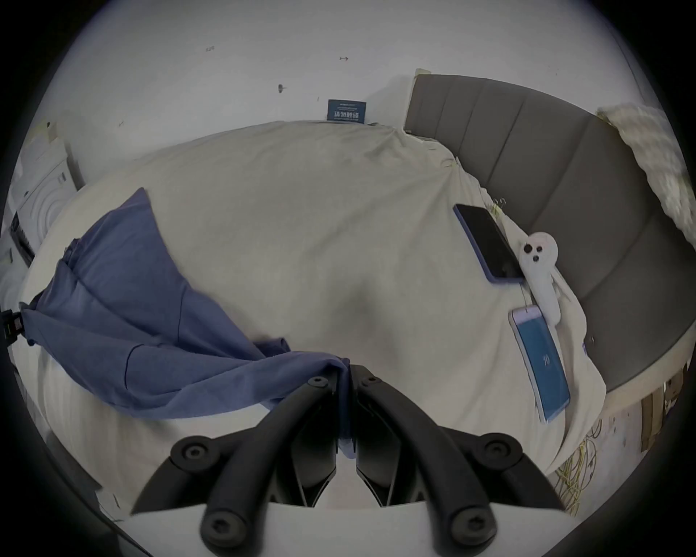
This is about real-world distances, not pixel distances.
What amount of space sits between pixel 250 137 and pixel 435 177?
1.932ft

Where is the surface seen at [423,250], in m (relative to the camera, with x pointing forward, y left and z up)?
(0.249, -0.095, 0.036)

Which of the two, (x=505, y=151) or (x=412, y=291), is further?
(x=505, y=151)

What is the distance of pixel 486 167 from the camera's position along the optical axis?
358 mm

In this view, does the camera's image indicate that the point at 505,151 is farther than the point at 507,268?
Yes

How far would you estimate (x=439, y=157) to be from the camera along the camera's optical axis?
439 mm

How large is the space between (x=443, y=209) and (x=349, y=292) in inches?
9.09

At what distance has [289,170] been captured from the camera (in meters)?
0.35

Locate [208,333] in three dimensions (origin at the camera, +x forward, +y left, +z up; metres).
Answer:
(0.155, 0.127, -0.049)

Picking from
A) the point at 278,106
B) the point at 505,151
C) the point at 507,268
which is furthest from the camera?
the point at 278,106

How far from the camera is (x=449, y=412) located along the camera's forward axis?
5.49 inches

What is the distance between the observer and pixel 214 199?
28.5 cm

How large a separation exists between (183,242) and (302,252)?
7.00 inches

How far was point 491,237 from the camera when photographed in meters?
0.28

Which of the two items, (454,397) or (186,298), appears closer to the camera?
(454,397)

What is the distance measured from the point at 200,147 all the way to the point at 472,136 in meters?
0.84

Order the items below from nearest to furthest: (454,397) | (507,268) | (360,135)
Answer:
(454,397) → (507,268) → (360,135)

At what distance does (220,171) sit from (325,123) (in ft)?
1.97

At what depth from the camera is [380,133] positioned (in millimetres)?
588

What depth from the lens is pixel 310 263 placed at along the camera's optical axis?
0.22 metres

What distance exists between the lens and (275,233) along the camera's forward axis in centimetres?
24.3

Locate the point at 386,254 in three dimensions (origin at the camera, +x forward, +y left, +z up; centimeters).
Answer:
(23.6, -4.5, 2.9)

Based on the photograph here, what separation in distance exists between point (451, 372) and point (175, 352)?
0.25m
